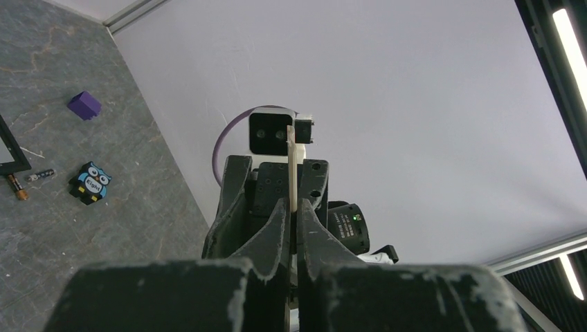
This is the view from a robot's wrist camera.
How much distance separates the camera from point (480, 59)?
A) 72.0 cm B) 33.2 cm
A
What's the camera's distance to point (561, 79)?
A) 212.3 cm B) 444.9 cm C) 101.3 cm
A
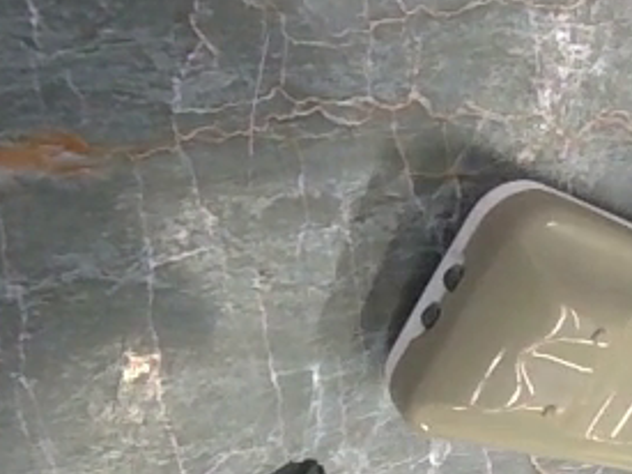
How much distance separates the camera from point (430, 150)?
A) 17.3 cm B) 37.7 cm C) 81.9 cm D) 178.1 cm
A
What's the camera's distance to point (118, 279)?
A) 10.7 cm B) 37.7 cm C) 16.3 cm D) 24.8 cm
C
